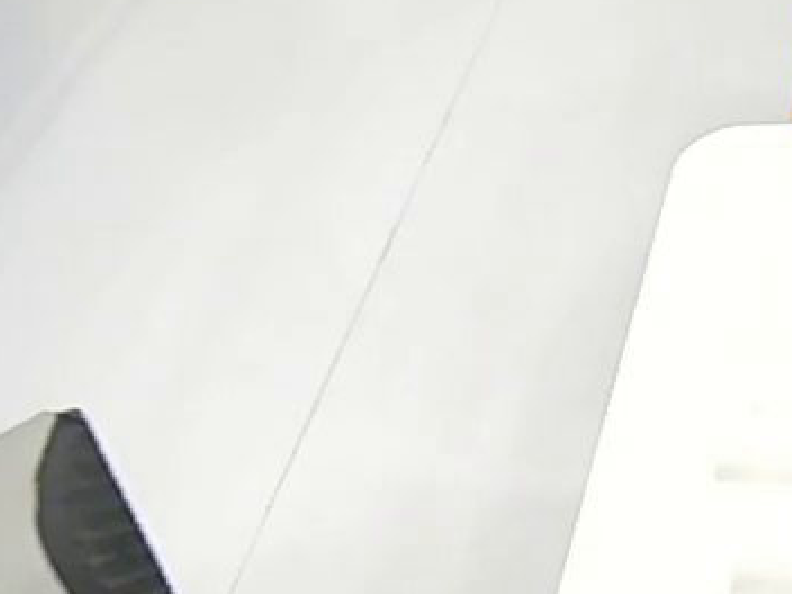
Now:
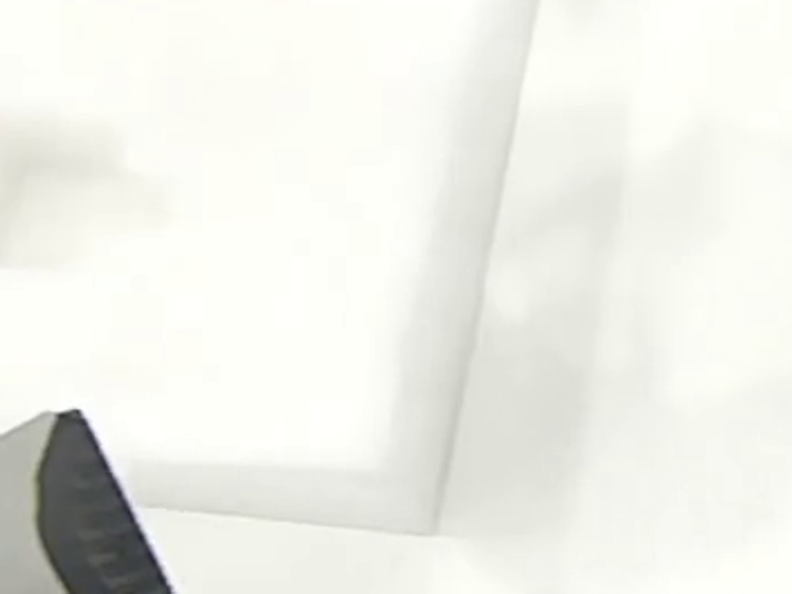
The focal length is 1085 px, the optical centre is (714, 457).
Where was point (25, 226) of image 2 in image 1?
out of view
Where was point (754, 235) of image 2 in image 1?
out of view
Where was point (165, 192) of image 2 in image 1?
out of view
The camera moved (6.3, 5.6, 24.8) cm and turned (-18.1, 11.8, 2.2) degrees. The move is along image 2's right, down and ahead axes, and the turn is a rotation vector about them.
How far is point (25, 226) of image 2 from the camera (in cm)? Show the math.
Same point in image 1: out of view, so can't triangulate
Depth by eye ≈ 25.3 cm
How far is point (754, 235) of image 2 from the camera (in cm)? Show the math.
Same point in image 1: out of view, so can't triangulate
Depth by eye ≈ 28.9 cm
